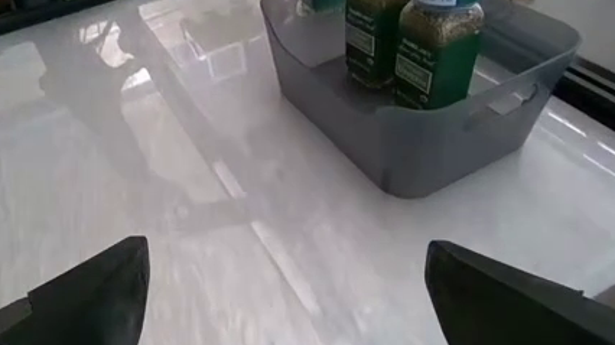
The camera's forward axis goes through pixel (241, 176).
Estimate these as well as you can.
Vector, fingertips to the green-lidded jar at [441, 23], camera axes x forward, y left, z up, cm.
(19.1, -11.6, 11.8)
